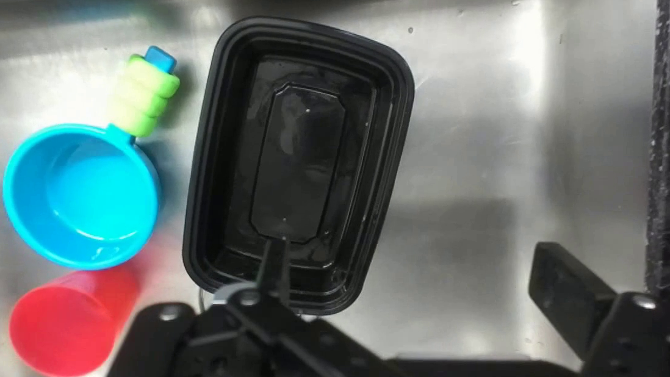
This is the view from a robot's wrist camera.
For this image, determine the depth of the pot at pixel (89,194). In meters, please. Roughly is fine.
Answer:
0.36 meters.
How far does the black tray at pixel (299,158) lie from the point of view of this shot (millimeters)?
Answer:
399 millimeters.
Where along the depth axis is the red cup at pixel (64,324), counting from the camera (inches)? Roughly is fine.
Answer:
13 inches.
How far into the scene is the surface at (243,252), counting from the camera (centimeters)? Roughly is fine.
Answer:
41 centimeters.
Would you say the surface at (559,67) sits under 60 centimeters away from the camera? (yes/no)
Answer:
Yes.
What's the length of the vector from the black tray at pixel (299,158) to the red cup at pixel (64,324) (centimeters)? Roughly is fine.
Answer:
23 centimeters.
